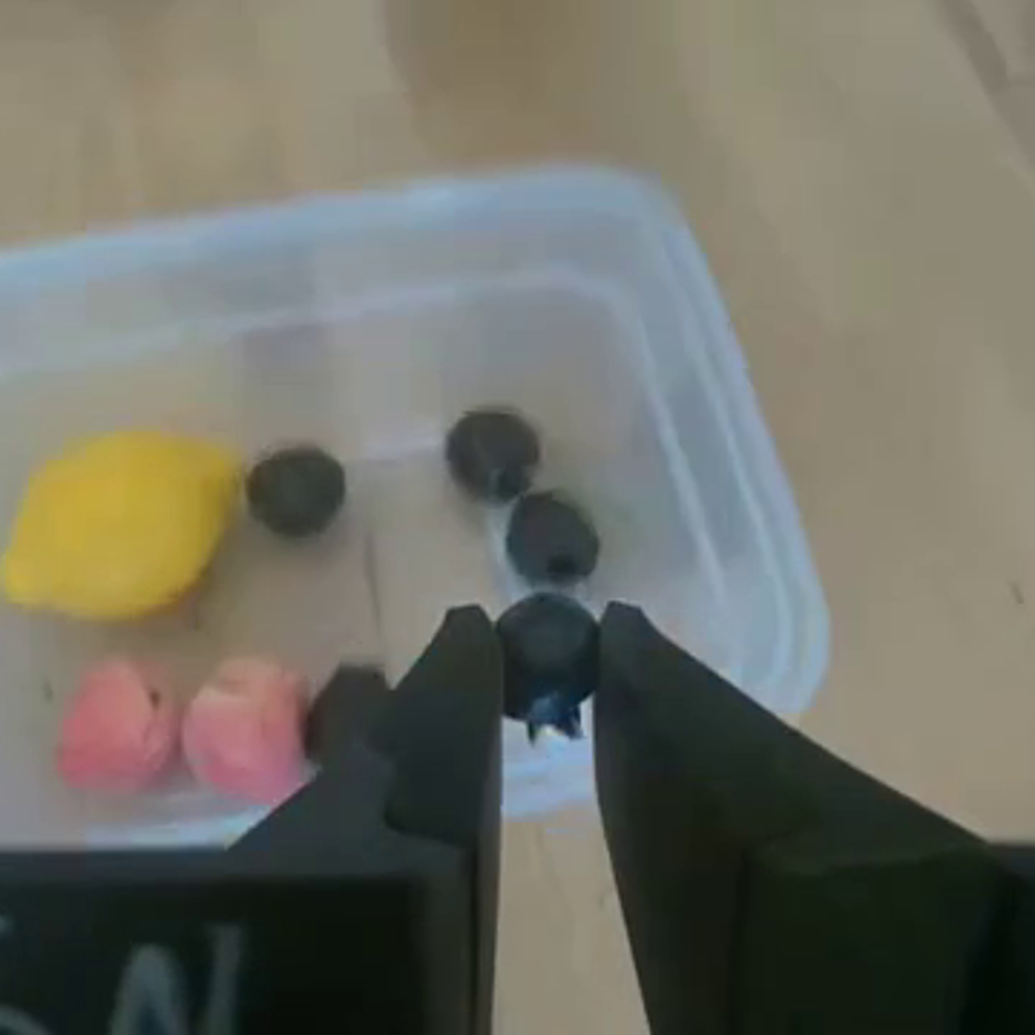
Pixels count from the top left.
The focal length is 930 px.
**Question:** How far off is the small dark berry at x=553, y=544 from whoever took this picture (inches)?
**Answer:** about 9.7 inches

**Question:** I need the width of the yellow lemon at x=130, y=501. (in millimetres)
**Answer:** about 48 millimetres

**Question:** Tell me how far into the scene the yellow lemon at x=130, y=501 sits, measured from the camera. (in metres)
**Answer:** about 0.229 metres

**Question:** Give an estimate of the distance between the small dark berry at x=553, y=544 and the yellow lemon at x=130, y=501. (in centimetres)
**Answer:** about 10.8 centimetres

